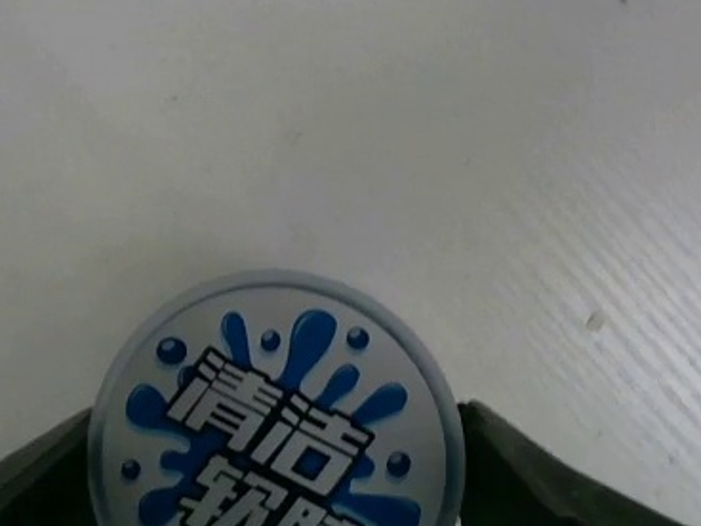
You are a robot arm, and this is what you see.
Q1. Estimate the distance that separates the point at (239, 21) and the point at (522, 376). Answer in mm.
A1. Around 118 mm, point to point.

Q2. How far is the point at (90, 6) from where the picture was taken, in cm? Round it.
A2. Depth: 21 cm.

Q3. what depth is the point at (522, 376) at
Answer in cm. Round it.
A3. Its depth is about 19 cm.

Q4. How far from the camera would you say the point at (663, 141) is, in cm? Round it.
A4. I'd estimate 19 cm.

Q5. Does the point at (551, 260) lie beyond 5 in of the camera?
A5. yes

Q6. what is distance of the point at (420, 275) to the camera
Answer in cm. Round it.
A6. Around 19 cm.

